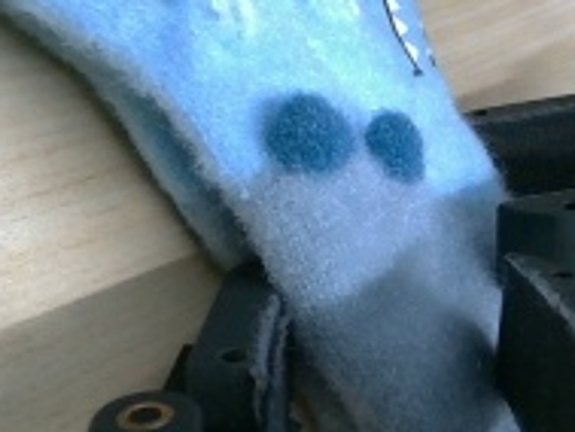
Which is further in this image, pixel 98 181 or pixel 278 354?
pixel 98 181

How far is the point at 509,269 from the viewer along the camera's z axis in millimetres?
91

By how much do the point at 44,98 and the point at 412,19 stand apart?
0.069 meters

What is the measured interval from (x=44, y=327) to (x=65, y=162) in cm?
2.4

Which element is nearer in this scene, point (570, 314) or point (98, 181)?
point (570, 314)

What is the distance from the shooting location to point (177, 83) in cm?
8.0

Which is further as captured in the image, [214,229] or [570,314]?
[214,229]

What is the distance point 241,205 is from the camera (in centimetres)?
8.2

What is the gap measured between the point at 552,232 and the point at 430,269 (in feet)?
0.064

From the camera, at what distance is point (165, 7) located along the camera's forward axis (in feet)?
0.268

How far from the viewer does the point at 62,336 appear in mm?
89

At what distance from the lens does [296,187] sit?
3.29 inches

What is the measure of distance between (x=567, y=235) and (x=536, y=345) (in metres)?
0.024

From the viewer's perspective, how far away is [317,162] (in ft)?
0.279

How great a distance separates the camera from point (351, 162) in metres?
0.089

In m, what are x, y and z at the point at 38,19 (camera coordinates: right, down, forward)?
(-0.030, -0.024, 0.086)

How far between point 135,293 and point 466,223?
54mm

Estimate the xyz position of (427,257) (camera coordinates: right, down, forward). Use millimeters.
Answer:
(21, 6, 97)

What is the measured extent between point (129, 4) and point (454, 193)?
0.188 feet

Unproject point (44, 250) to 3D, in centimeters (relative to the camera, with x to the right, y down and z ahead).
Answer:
(-3.3, 0.5, 9.2)

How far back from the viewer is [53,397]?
0.283 feet
